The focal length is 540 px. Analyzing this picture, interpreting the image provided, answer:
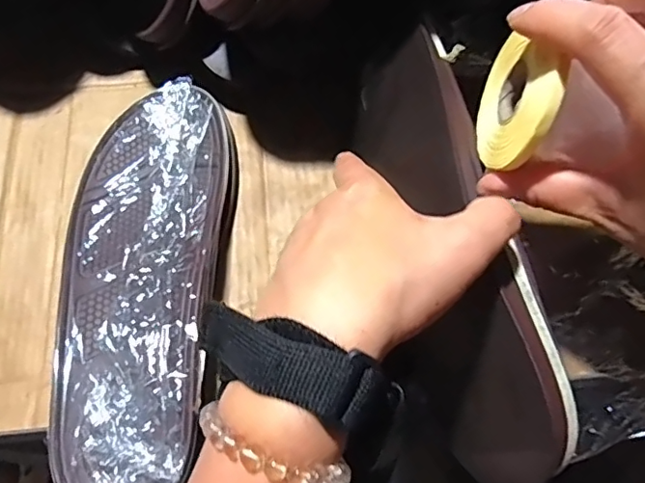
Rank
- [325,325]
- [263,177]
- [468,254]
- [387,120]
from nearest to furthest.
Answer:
[325,325] → [468,254] → [387,120] → [263,177]

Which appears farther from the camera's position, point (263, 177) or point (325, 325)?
point (263, 177)

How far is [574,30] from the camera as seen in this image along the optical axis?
0.653 feet

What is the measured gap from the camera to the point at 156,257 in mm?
318

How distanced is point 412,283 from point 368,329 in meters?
0.027

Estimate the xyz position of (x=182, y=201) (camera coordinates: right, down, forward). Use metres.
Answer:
(-0.090, -0.026, 0.341)

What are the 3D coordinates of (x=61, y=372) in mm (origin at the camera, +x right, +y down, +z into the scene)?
(-143, 72, 284)

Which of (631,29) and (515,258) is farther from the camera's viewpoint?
(515,258)

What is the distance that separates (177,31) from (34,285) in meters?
0.196

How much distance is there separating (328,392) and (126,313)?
167 millimetres

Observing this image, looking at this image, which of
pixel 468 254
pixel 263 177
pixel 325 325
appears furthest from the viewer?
pixel 263 177

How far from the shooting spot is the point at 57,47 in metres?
0.415

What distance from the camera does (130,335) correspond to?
291 millimetres

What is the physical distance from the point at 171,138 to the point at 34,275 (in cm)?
12.8

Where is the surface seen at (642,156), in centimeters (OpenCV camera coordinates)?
(11.6, -3.1, 20.3)

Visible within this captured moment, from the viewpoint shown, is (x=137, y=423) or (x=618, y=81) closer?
(x=618, y=81)

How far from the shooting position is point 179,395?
27.0 cm

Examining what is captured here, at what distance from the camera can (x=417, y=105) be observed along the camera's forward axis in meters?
0.295

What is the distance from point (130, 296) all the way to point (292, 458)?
0.550ft

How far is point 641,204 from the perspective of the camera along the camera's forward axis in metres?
0.214

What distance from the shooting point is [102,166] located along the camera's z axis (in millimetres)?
357

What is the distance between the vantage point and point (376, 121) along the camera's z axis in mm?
332

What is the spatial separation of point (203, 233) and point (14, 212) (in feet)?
0.473
